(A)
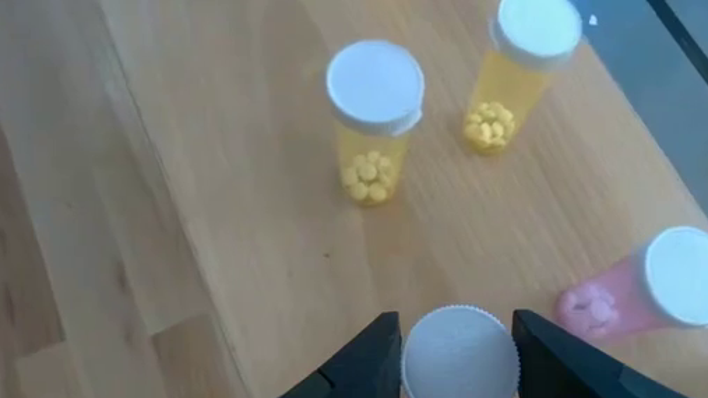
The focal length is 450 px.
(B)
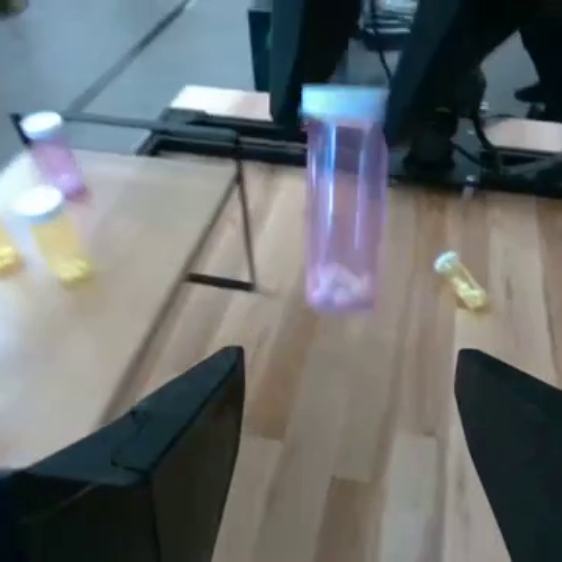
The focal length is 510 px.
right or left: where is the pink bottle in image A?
right

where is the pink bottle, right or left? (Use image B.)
left

